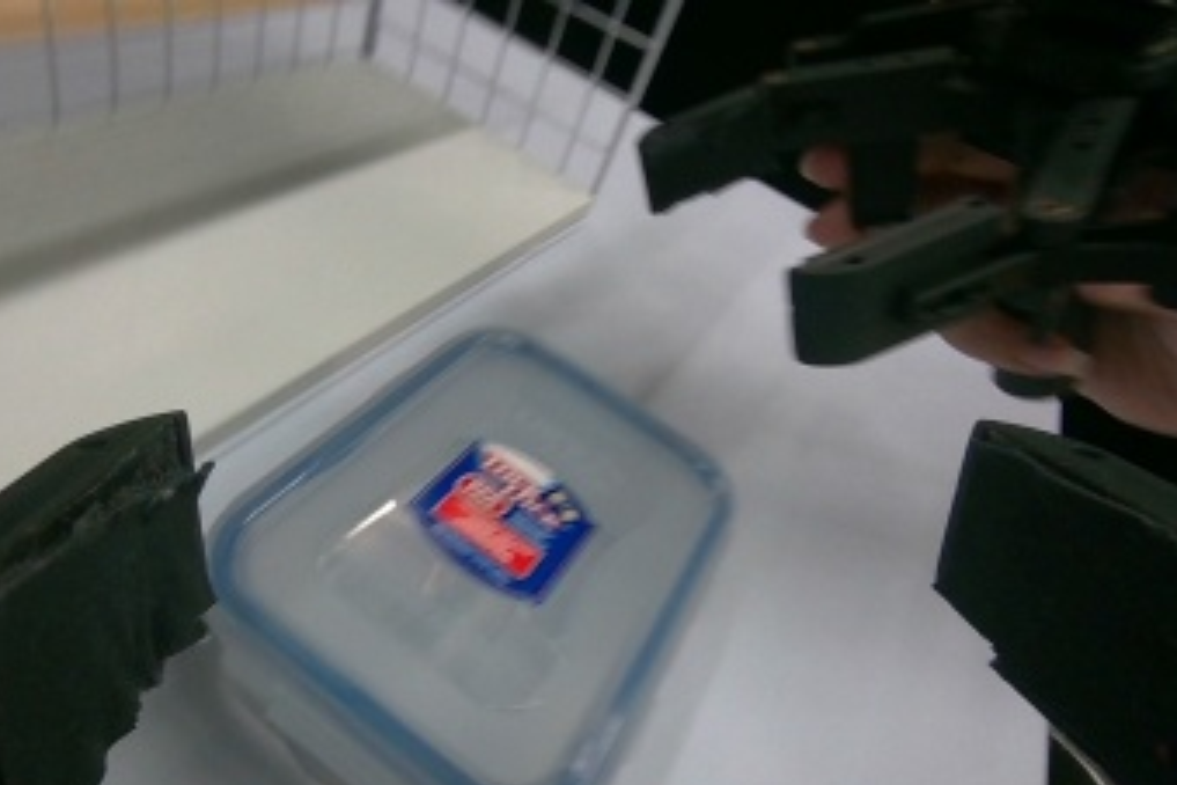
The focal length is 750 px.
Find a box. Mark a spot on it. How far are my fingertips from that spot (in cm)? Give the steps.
Where the fingertips would meet: pixel (568, 460), depth ≈ 11.2 cm
Box: pixel (470, 557), depth ≈ 16.2 cm
Forward = object depth − fingertip depth = 16.2 − 11.2 = 5.0 cm
Right of the fingertips ≈ -1.6 cm
Down from the fingertips ≈ 2.4 cm
Distance = √(forward² + right² + down²) = √(5.0² + (-1.6)² + 2.4²) = 5.8 cm
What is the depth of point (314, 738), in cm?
17.6
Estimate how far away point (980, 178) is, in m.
0.21
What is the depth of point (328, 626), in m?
0.14
